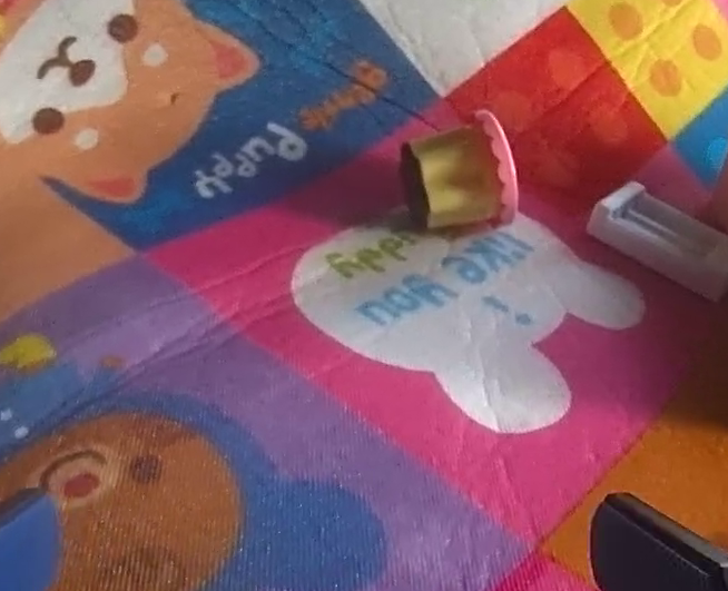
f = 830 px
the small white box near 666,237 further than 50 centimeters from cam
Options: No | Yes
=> No
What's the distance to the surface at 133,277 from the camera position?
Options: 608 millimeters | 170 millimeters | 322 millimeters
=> 322 millimeters
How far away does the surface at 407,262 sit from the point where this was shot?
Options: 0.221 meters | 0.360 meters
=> 0.360 meters
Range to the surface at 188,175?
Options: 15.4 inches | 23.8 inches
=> 15.4 inches
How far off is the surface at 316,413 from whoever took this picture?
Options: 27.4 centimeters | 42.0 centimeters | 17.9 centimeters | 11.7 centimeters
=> 27.4 centimeters
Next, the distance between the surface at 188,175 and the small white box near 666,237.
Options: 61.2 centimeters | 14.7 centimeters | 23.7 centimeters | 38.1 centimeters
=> 23.7 centimeters
